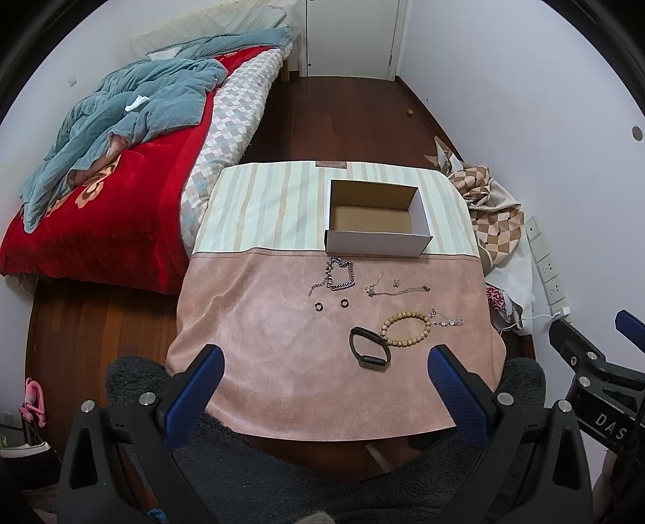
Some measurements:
<question>depth from camera for the point at (484, 206)
[cm] Reply in plain English.</question>
<answer>The camera is 78.1 centimetres from the point at (484, 206).</answer>
<question>What is the direct line distance between the point at (484, 206) and the point at (297, 439)? [cm] Reply in plain English.</question>
<answer>Estimated: 95.3 centimetres.</answer>
<question>Which sits closer to the camera, the point at (286, 179) or the point at (304, 283), in this frame? Reply in plain English.</question>
<answer>The point at (304, 283) sits closer.</answer>
<question>Determine whether the point at (279, 452) or the point at (525, 222) is closer to the camera. Reply in plain English.</question>
<answer>The point at (279, 452) is nearer.</answer>
<question>Do you think the point at (297, 439) or the point at (221, 274) is closer to the camera? Reply in plain English.</question>
<answer>The point at (297, 439) is nearer the lens.</answer>
